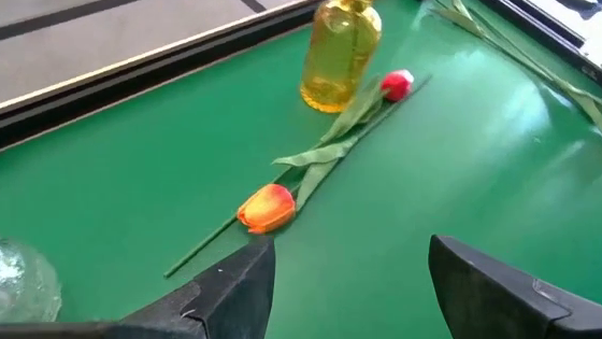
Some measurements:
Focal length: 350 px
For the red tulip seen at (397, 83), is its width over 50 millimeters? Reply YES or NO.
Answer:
NO.
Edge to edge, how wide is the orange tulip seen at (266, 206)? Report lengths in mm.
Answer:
44 millimeters.
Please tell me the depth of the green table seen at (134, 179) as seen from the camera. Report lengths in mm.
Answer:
292 millimeters.
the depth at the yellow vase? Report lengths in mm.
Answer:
322 millimeters.
